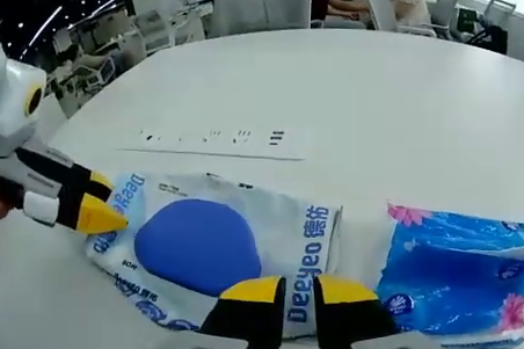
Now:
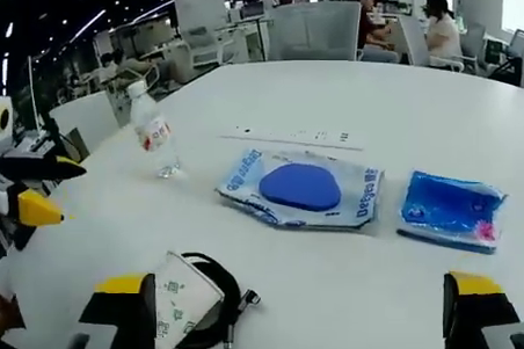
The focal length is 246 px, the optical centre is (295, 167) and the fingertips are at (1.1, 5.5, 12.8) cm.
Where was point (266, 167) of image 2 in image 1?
[148, 207]
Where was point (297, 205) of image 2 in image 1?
[190, 286]
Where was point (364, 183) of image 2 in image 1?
[303, 243]
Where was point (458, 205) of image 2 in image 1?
[474, 277]
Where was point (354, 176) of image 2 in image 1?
[285, 225]
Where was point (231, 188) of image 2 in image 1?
[99, 248]
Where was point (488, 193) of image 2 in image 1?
out of view
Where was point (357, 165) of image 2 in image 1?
[291, 198]
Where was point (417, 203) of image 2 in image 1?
[402, 289]
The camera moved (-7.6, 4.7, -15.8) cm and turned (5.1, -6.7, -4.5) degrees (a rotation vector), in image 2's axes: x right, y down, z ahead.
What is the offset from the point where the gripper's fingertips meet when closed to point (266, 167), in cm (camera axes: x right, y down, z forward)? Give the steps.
In image 1: (148, 207)
Lens distortion: too large to triangulate
Depth by eye: about 37.7 cm
Right of the camera = (x - centre x) * depth / focal length = (266 - 295) * 37.7 / 246 = -4.4 cm
Down from the camera = (y - centre y) * depth / focal length = (167 - 167) * 37.7 / 246 = 0.0 cm
From the fingertips = (right, down, depth) - fingertips = (-4.4, 0.0, 37.7) - (1.1, 5.5, 12.8) = (-5.5, -5.5, 24.9) cm
Would the fingertips close on that exact spot? no
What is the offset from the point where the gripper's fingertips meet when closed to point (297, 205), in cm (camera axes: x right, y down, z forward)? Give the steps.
In image 1: (190, 286)
Lens distortion: too large to triangulate
Depth by eye: about 31.5 cm
Right of the camera = (x - centre x) * depth / focal length = (297 - 295) * 31.5 / 246 = 0.3 cm
Down from the camera = (y - centre y) * depth / focal length = (205 - 167) * 31.5 / 246 = 4.9 cm
From the fingertips = (right, down, depth) - fingertips = (0.3, 4.9, 31.5) - (1.1, 5.5, 12.8) = (-0.8, -0.6, 18.7) cm
Would the fingertips close on that exact spot? no
